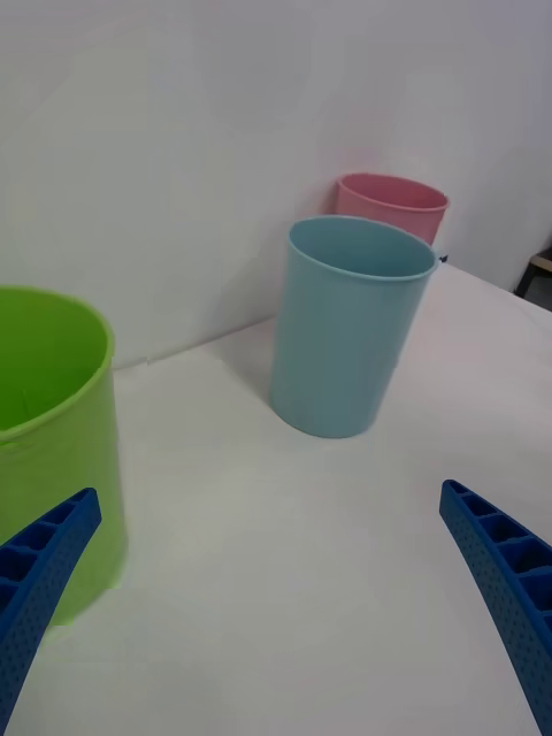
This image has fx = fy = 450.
Next, the distance between the spot at column 277, row 273 and the lime green tub at pixel column 46, row 437. Tell me briefly. -> Just about 0.531 m.
Next, the distance between the light blue bin at pixel column 338, row 334 and the spot at column 506, row 482. Tell me briefly. -> Just about 0.279 m.
Next, the distance between the spot at column 170, row 474 and the spot at column 248, row 359. Tell me briefly. -> Just about 0.233 m.
Next, the distance between the spot at column 99, row 649 and the spot at column 23, row 558. Tell me briefly. -> Just about 0.288 m.
